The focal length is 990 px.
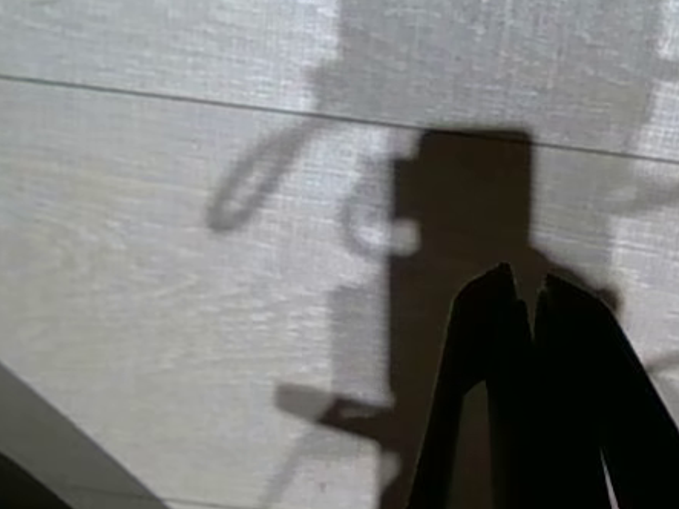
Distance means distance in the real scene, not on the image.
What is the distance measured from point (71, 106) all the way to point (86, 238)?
0.057 m

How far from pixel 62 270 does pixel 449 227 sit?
0.173 meters

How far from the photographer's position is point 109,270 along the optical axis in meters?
0.452

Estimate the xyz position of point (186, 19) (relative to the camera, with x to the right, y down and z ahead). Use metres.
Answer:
(-0.060, -0.093, 0.414)

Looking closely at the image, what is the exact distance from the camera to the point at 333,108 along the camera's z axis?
0.417 meters

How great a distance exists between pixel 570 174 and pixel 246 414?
0.186 metres

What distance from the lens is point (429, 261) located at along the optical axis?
431 millimetres

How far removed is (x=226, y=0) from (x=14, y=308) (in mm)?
170

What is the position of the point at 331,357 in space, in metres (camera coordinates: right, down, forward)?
(-0.003, 0.047, 0.451)

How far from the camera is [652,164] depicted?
40.6cm

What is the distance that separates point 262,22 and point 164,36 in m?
0.040

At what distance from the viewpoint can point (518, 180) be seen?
0.415 metres

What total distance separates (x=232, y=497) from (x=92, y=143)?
177mm

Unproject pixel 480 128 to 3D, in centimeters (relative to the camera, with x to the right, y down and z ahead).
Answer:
(5.9, -5.2, 41.1)

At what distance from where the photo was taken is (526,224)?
0.420 meters

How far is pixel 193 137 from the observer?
0.428 meters

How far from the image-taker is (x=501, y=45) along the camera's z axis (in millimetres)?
400

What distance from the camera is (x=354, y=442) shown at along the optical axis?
462mm
